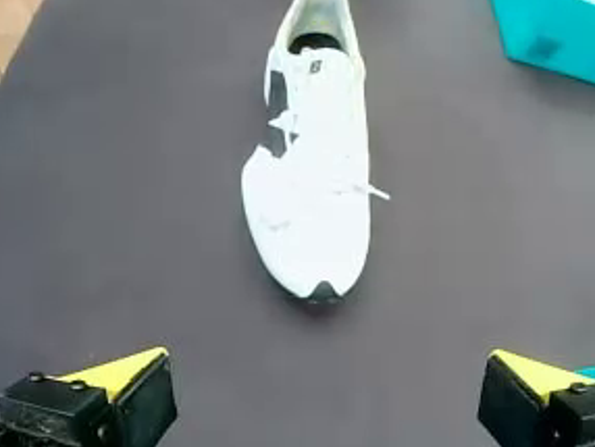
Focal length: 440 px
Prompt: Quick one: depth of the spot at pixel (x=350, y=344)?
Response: The camera depth at the spot at pixel (x=350, y=344) is 37.3 centimetres.

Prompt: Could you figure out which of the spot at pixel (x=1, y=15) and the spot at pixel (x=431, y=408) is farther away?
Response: For the spot at pixel (x=1, y=15) versus the spot at pixel (x=431, y=408), the deeper object is the spot at pixel (x=1, y=15).

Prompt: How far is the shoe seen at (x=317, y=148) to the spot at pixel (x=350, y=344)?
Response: The distance separating the shoe seen at (x=317, y=148) and the spot at pixel (x=350, y=344) is roughly 17.1 centimetres.

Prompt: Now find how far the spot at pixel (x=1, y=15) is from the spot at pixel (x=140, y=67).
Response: The spot at pixel (x=1, y=15) lies at a distance from the spot at pixel (x=140, y=67) of about 157.9 centimetres.

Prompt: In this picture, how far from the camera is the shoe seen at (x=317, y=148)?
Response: The shoe seen at (x=317, y=148) appears at a camera distance of 34.8 centimetres.

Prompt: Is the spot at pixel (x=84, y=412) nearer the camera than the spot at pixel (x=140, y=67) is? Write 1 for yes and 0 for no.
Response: 1

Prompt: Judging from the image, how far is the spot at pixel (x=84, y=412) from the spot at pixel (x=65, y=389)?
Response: The 3D distance between the spot at pixel (x=84, y=412) and the spot at pixel (x=65, y=389) comes to 1.0 centimetres.

